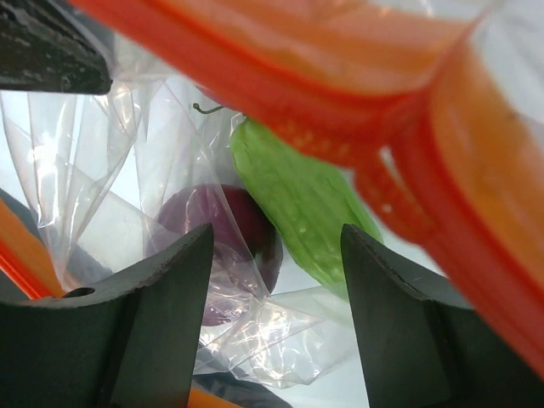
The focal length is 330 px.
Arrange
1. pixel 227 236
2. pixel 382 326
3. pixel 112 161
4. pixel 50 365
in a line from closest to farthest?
pixel 50 365
pixel 382 326
pixel 227 236
pixel 112 161

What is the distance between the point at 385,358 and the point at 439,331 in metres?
0.036

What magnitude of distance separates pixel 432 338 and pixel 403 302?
14mm

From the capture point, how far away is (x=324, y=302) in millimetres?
220

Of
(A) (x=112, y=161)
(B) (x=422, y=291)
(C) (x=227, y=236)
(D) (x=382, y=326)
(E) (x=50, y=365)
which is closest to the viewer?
(E) (x=50, y=365)

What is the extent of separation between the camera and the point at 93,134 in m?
0.221

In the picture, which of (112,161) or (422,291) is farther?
(112,161)

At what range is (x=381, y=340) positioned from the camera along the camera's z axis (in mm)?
99

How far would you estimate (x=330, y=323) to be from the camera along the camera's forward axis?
22.9 centimetres

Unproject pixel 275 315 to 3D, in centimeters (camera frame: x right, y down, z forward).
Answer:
(0.5, 7.6, 22.1)

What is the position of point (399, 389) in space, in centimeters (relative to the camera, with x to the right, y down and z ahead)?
(3.4, 4.8, 8.4)

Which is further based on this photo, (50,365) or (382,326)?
(382,326)

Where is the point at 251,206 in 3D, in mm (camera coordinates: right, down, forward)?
(-9, 3, 172)

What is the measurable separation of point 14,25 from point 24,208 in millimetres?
220

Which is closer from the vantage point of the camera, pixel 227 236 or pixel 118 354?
pixel 118 354

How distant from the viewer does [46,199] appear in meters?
0.238

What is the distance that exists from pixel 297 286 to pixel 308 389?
98mm

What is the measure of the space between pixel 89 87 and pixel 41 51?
0.051 feet

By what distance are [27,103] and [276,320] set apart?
219mm

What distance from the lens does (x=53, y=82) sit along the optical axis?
0.279 ft

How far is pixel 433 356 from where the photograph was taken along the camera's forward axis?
65mm

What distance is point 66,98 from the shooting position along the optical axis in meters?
0.220

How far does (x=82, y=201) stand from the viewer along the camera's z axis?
233 mm
